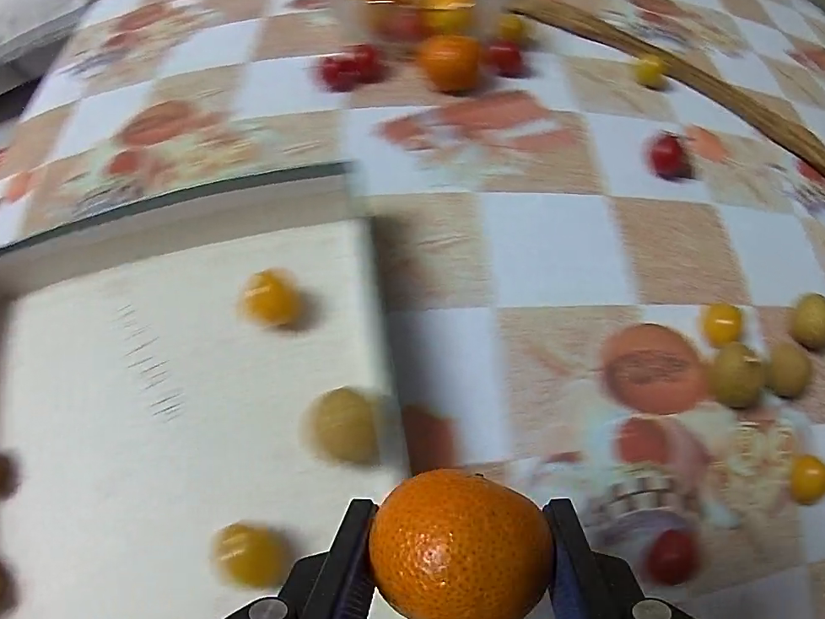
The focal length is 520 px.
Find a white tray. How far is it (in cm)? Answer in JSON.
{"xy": [107, 361], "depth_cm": 18.7}
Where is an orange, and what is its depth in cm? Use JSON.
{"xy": [458, 547], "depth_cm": 9.2}
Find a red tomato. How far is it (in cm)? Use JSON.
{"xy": [674, 559], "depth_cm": 16.8}
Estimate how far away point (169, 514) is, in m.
0.169
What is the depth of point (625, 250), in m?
0.233
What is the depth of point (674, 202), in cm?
24.8
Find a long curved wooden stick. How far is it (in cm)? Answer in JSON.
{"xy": [529, 2], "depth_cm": 30.3}
